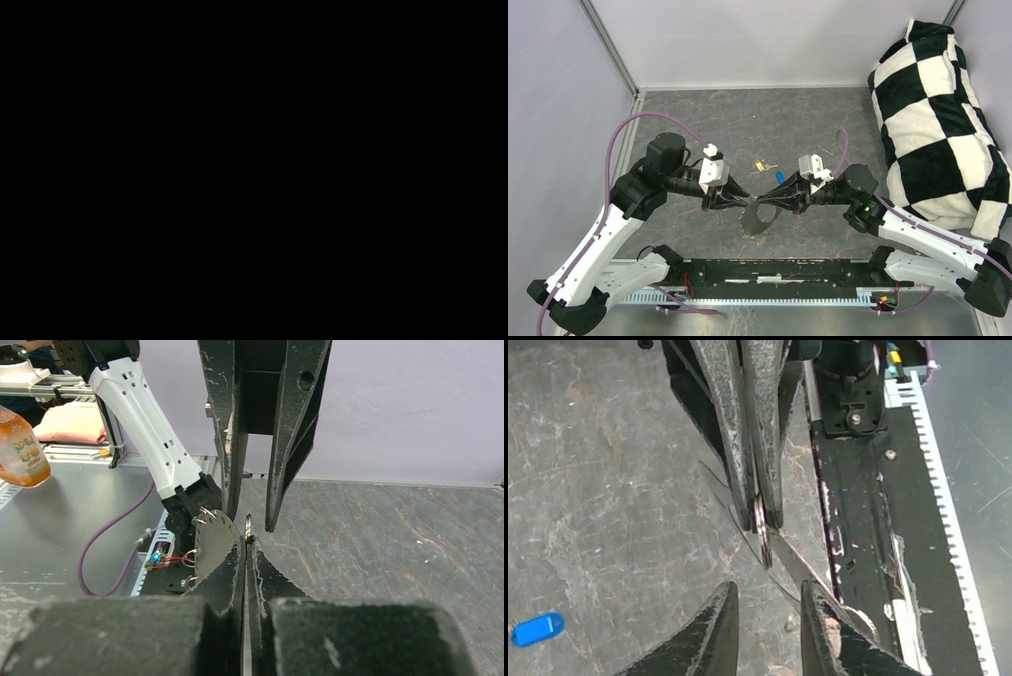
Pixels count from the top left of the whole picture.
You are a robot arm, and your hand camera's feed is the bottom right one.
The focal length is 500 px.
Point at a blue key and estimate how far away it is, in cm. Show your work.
Pixel: (537, 627)
Edges: (512, 637), (564, 619)
Apparent size = √((564 − 512)² + (637 − 619)²) = 55 px
Actual size ≈ 4.9 cm
Distance from the camera = focal length × actual size ÷ apparent size = 500 × 4.9 ÷ 55 = 44.5 cm
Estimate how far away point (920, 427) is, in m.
0.541
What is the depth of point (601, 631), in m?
0.456
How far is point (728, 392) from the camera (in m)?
0.142
